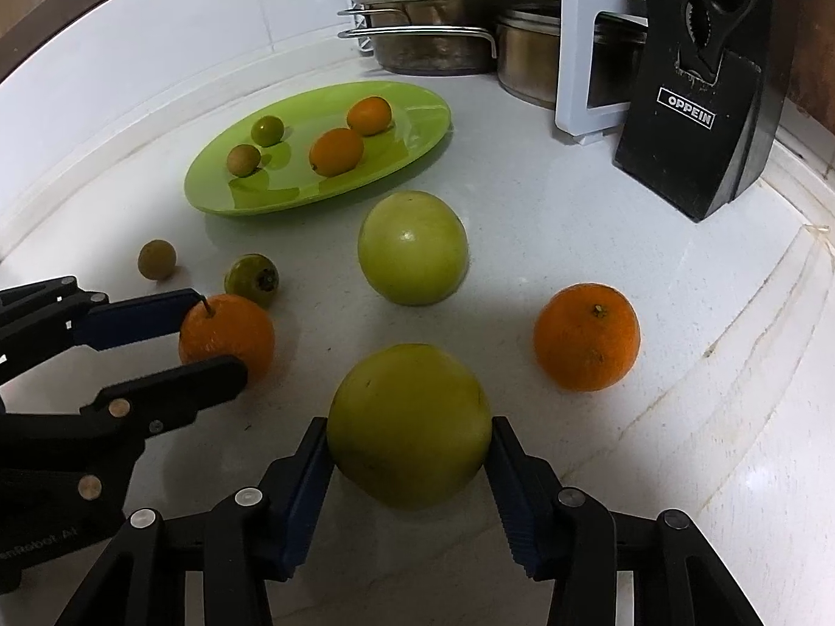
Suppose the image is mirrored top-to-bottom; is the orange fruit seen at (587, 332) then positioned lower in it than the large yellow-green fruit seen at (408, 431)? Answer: yes
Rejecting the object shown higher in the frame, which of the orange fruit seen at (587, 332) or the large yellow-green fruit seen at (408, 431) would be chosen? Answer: the large yellow-green fruit
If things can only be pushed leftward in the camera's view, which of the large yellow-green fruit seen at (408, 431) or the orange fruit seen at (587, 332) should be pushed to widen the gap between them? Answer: the large yellow-green fruit
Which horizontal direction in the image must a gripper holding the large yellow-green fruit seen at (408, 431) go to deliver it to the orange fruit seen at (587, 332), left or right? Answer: right
